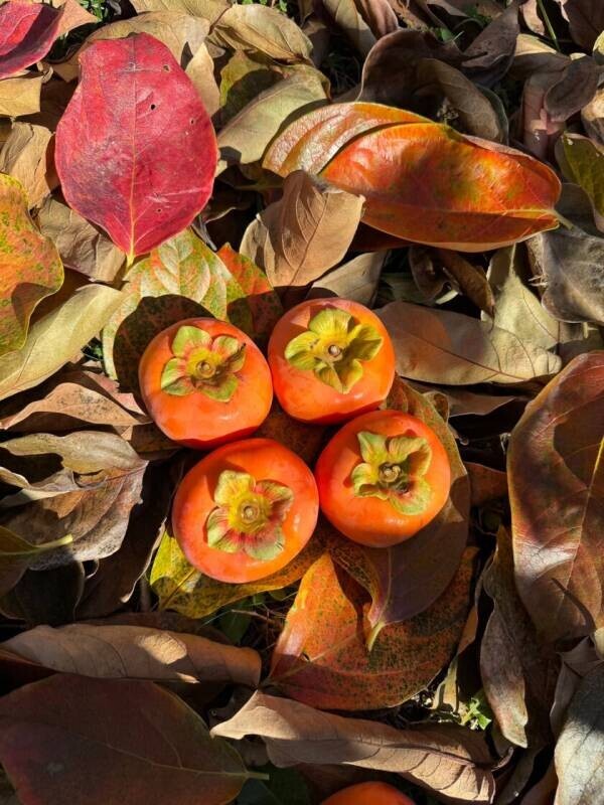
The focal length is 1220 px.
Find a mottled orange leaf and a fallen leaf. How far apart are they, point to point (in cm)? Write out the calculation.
Mottled orange leaf: at (341, 648), depth ~ 58.6 cm
Fallen leaf: at (416, 555), depth ~ 57.6 cm
Difference in the image plane ~ 5.8 cm
Depth difference = 58.6 - 57.6 = 1.0 cm
Total distance = sqrt(difference in the image plane**2 + depth difference**2) = sqrt(5.8**2 + 1.0**2) = 5.9 cm
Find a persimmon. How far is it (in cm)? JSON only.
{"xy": [246, 510], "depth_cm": 55.0}
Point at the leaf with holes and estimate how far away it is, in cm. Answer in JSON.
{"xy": [136, 144], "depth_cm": 59.7}
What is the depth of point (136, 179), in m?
0.601
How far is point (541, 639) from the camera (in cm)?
58.5
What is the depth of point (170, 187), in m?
0.603
